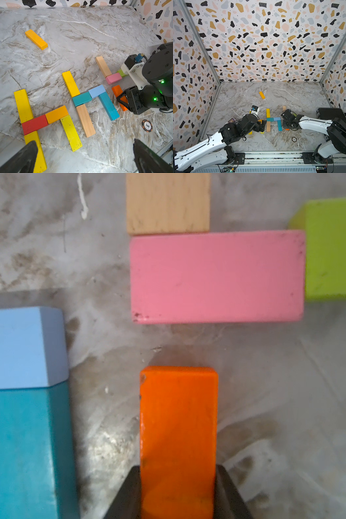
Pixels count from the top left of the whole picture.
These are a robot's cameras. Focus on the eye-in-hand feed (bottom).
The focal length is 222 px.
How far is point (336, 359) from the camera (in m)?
0.091
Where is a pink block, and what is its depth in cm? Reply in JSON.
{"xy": [217, 276], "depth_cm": 7.7}
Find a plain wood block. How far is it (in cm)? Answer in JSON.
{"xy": [167, 193], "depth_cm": 7.6}
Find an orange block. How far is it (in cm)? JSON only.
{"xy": [178, 428], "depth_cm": 8.1}
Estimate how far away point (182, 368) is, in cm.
8.7
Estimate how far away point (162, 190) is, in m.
0.076
